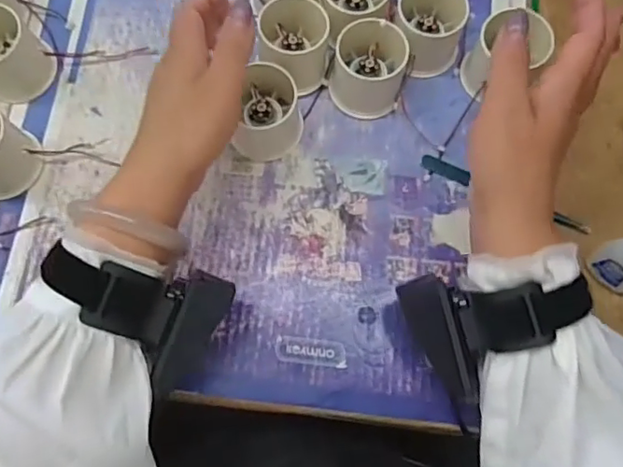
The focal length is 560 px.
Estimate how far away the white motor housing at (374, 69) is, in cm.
41.6
